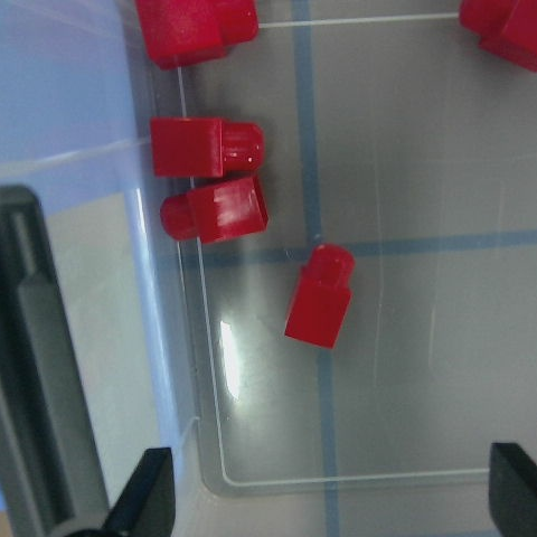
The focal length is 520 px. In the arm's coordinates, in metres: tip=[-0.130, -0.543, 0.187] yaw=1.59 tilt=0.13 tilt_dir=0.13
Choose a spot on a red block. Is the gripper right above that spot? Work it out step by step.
Red block: pixel (321, 301)
Where the gripper would land: (307, 310)
Offset right in the picture ~ 0.008 m
Offset up in the picture ~ 0.005 m
Picture right, in the arm's axes = (cos(yaw), sin(yaw)) = (cos(1.59), sin(1.59)) = (-0.019, 1.000)
Picture up, in the arm's axes = (-sin(yaw), cos(yaw)) = (-1.000, -0.019)
Move = offset right * picture right + offset up * picture up = 0.008 * (-0.019, 1.000) + 0.005 * (-1.000, -0.019) = (-0.005, 0.008) m
Target = tip + move = (-0.130, -0.543) + (-0.005, 0.008) = (-0.135, -0.535) m
Distance to move = sqrt((-0.005)**2 + 0.008**2) = 0.009 m
Lined up (within 0.02 m)? 0.009 < 0.02, so yes
